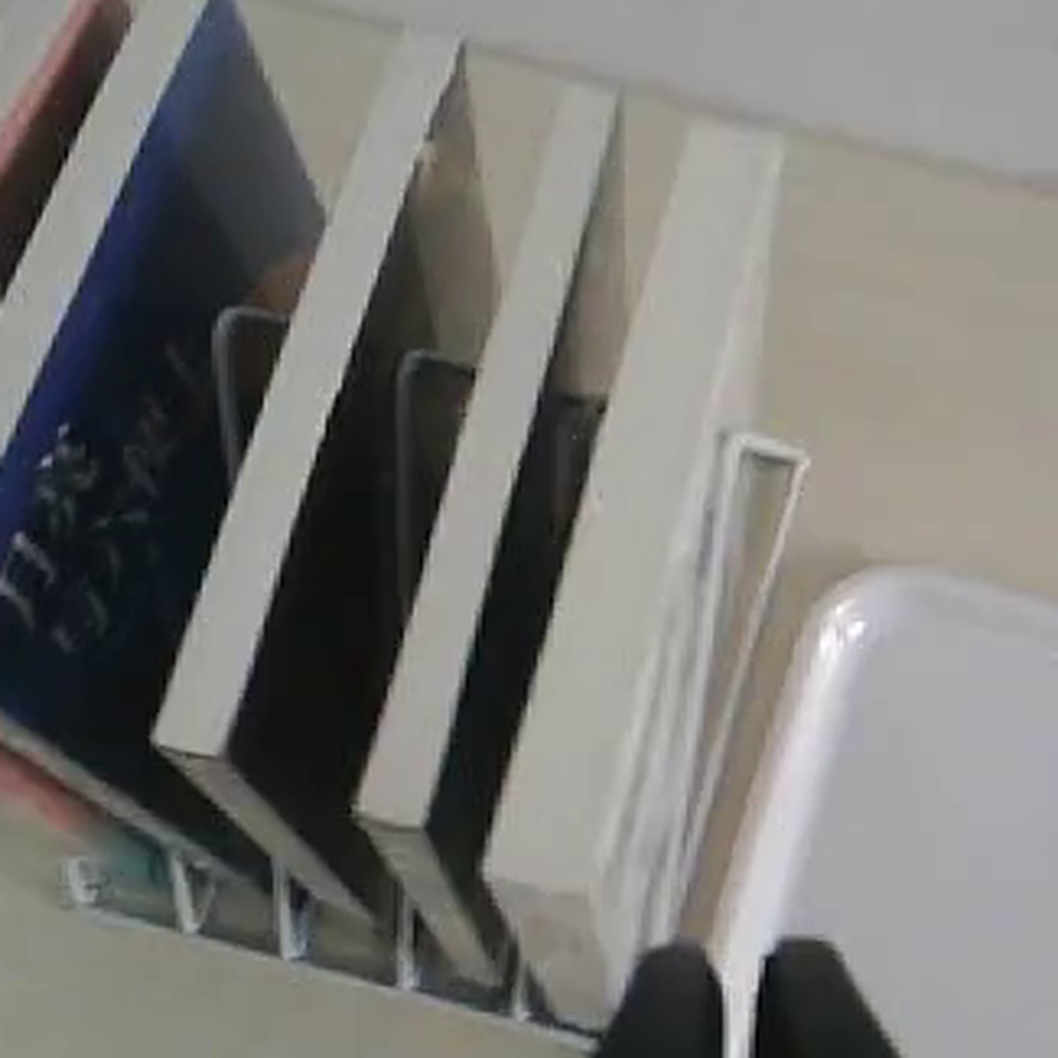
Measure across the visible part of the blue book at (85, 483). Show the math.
Real span ≈ 14.1 cm
Edge pixels: (59, 773), (127, 37)
Span in the image = √((127 - 59)² + (773 - 37)²) = 739 px
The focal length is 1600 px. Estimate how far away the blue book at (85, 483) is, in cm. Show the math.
Distance = focal length × real span / span in the image = 1600 × 14.1 / 739 = 30.5 cm
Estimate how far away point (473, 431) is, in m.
0.268
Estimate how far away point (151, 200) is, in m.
0.306
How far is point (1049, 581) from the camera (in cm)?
49.1
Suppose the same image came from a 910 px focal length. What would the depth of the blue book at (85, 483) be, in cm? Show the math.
Distance = focal length × real span / span in the image = 910 × 14.1 / 739 = 17.4 cm
